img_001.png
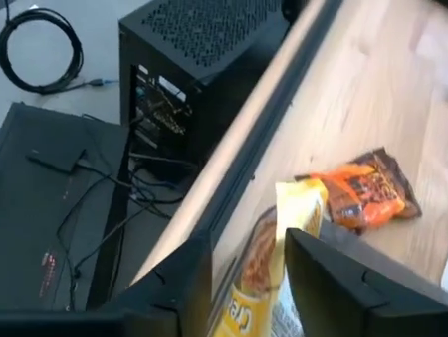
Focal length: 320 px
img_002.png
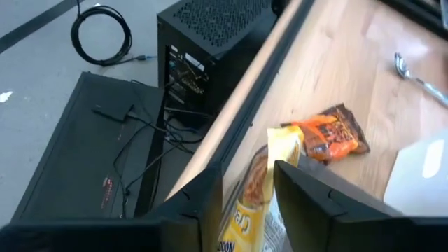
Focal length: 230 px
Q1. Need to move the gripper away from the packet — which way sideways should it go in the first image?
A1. left

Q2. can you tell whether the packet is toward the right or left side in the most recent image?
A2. right

